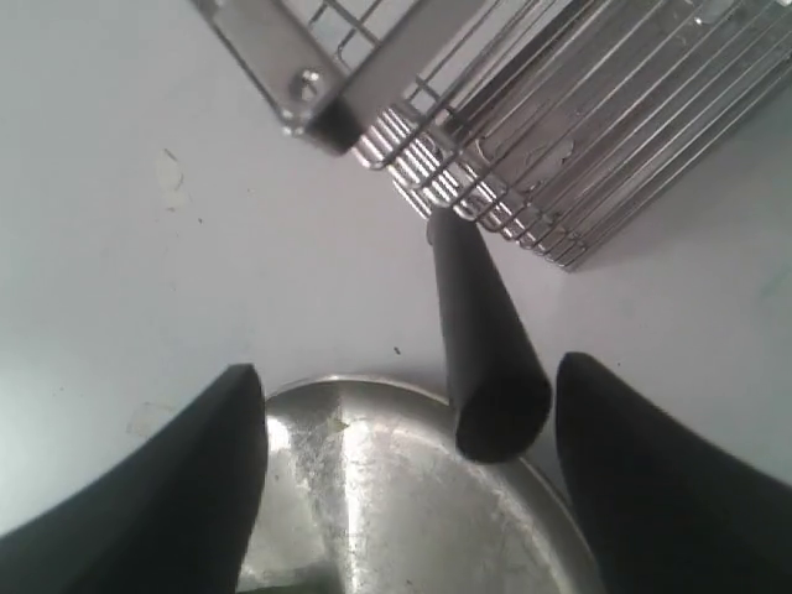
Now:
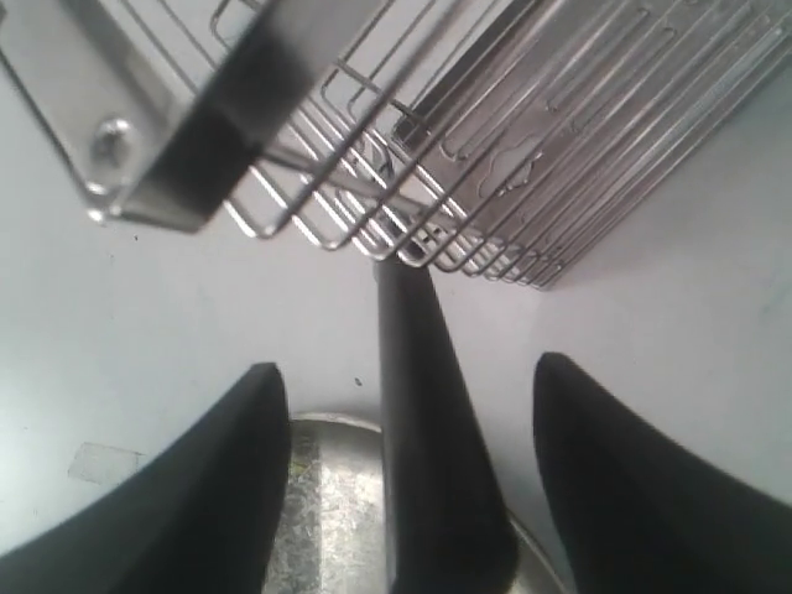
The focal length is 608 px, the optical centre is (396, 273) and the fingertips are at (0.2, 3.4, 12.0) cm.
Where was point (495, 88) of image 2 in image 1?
[527, 99]
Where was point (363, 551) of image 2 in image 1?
[397, 500]
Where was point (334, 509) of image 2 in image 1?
[371, 462]
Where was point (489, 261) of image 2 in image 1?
[524, 229]
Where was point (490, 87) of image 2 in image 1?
[523, 98]
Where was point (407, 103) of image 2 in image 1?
[455, 107]
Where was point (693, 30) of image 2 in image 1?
[702, 42]
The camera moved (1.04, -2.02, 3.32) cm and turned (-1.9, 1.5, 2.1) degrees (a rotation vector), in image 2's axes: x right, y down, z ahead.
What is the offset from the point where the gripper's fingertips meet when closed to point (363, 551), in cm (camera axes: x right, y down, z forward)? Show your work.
Match in image 1: (397, 500)
Lens distortion: small
Corrected for the turn = (397, 500) rotated by (1.9, -1.5, -2.1) degrees = (389, 477)
Parallax in y = 477 − 551 = -74 px
Pixels from centre = 477 − 273 = 204 px
Depth = (focal length × move down − pixels from centre × move ahead) ÷ parallax = (608 × (-2.02) − 204 × 3.32) ÷ (-74) = (-1228.16 − 677.28) ÷ (-74) = -1905.44 ÷ (-74) = 25.7 cm
Right of the camera = (x − centre x) × depth ÷ focal length = (363 − 396) × 25.7 ÷ 608 = -1.4 cm
Down from the camera = (y − centre y) × depth ÷ focal length = (551 − 273) × 25.7 ÷ 608 = 11.8 cm
Offset = (right, down, depth) − fingertips = (-1.4, 11.8, 25.7) − (0.2, 3.4, 12.0) = (-1.6, 8.4, 13.7) cm
Between the fingers? no
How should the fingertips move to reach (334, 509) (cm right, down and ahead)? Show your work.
Match in image 1: (371, 462)
Lens distortion: small
Corrected for the turn = (371, 462) rotated by (1.9, -1.5, -2.1) degrees = (362, 441)
Parallax in y = 441 − 509 = -68 px
Pixels from centre = 441 − 273 = 168 px
Depth = (focal length × move down − pixels from centre × move ahead) ÷ parallax = (608 × (-2.02) − 168 × 3.32) ÷ (-68) = (-1228.16 − 557.76) ÷ (-68) = -1785.92 ÷ (-68) = 26.3 cm
Right of the camera = (x − centre x) × depth ÷ focal length = (334 − 396) × 26.3 ÷ 608 = -2.7 cm
Down from the camera = (y − centre y) × depth ÷ focal length = (509 − 273) × 26.3 ÷ 608 = 10.2 cm
Offset = (right, down, depth) − fingertips = (-2.7, 10.2, 26.3) − (0.2, 3.4, 12.0) = (-2.9, 6.8, 14.3) cm
Between the fingers? no
